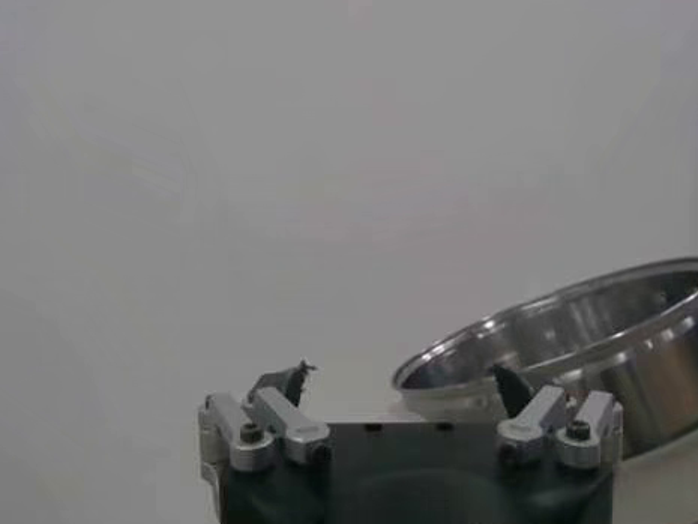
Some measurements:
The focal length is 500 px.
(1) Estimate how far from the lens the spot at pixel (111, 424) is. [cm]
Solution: I'd estimate 68 cm.
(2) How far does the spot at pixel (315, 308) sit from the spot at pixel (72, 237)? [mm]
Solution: They're about 342 mm apart.
